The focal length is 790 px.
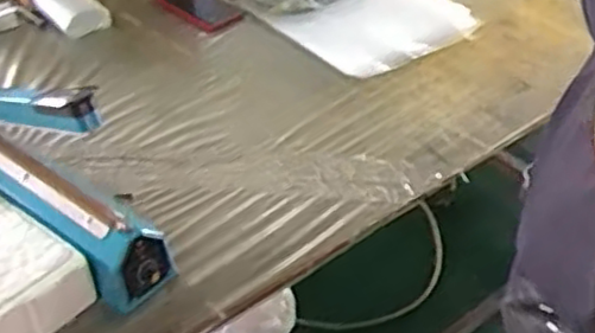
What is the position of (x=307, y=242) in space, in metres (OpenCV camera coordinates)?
(0.011, 0.088, 0.911)

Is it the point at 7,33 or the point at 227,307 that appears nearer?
the point at 227,307

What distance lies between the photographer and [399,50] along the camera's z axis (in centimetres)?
125.3

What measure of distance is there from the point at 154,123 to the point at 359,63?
33.3cm

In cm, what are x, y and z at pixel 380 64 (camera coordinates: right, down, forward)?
(12.8, -15.8, 121.5)

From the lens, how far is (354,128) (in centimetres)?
108.9

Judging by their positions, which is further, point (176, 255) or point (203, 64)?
point (203, 64)

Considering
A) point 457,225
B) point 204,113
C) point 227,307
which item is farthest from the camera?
point 457,225

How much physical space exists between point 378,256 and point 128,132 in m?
0.808

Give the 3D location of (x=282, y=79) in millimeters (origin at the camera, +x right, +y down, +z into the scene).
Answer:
(-24, -132, 1193)

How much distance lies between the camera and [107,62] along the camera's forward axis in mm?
1234

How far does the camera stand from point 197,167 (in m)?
1.031

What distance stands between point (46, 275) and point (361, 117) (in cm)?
49.9

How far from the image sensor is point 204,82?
3.867 feet

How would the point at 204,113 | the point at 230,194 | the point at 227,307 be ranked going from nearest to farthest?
the point at 227,307 < the point at 230,194 < the point at 204,113

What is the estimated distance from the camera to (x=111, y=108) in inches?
44.48

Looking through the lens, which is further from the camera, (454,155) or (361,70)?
(361,70)

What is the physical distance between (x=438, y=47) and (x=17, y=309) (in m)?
0.774

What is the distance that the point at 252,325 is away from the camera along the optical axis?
1.361 meters

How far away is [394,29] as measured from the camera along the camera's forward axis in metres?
1.291

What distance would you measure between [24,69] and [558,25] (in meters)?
0.861

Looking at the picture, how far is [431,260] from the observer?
1.817m

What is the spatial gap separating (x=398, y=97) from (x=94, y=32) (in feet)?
1.708
